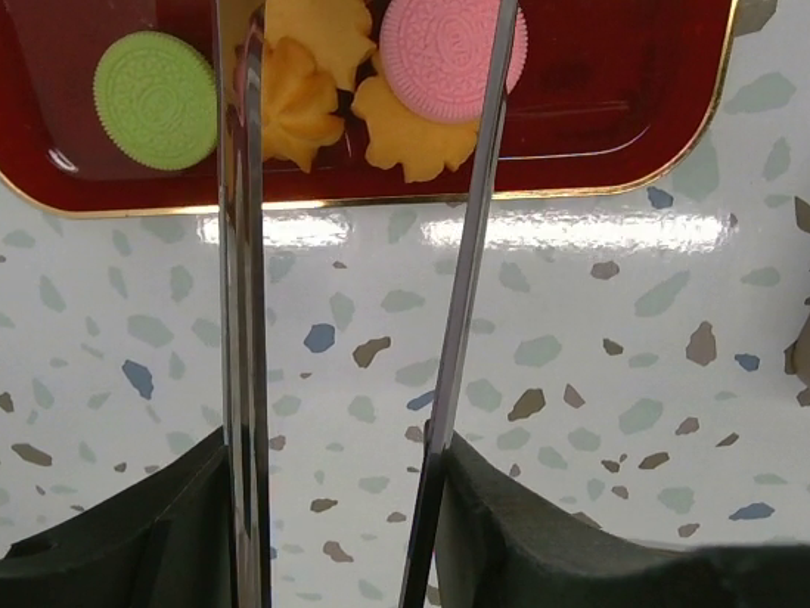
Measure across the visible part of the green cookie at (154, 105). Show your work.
Real size ≈ 4.4 cm
Endpoints: (154, 31), (154, 168)
Size in pixels = 168 - 31 = 137 px
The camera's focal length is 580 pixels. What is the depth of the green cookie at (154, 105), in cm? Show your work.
Depth = focal length × real size / size in pixels = 580 × 4.4 / 137 = 18.6 cm
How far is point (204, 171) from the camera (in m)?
0.210
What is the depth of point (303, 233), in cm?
22.3
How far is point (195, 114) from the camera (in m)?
0.192
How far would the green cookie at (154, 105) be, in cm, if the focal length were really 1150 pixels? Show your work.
Depth = focal length × real size / size in pixels = 1150 × 4.4 / 137 = 36.9 cm
